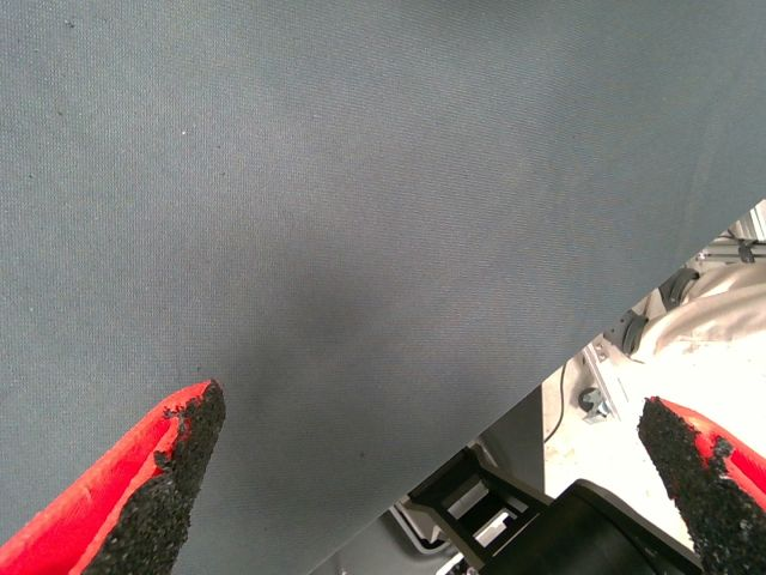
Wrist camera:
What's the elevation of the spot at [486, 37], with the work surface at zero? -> ~0.000 m
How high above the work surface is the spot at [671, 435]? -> ~0.108 m
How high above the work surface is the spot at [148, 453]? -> ~0.089 m
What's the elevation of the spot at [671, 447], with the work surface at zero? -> ~0.109 m
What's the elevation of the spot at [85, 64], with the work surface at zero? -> ~0.000 m
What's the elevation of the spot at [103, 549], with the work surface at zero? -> ~0.104 m
